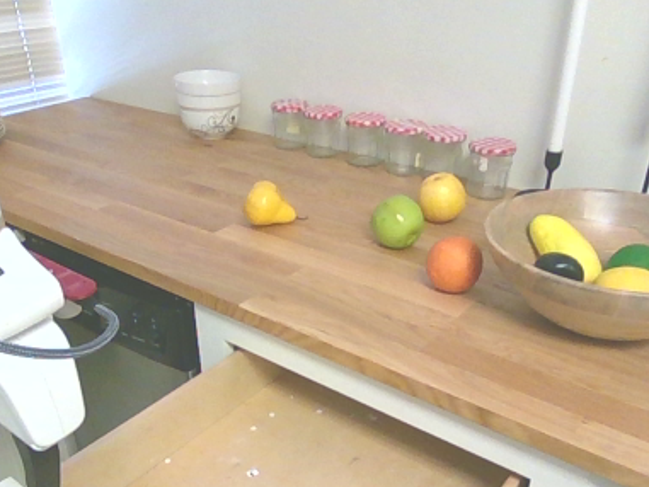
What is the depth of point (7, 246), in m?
0.41
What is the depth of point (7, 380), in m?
0.38
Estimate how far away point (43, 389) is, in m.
0.40
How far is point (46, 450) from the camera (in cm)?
47.2
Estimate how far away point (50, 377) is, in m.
0.40
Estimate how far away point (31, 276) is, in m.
0.40
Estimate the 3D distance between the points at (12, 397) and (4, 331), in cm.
4.1
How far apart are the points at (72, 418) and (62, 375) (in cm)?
3.2
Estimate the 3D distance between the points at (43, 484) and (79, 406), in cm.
10.2
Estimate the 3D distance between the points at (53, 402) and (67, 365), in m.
0.02
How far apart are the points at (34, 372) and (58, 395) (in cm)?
2.4
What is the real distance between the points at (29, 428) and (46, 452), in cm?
7.8
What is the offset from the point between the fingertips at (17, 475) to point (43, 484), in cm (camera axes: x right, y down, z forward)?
3.7, -0.3, -4.5
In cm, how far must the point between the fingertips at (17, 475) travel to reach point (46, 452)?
8.2
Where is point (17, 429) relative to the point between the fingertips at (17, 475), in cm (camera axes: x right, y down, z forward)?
4.6, -5.3, -11.2
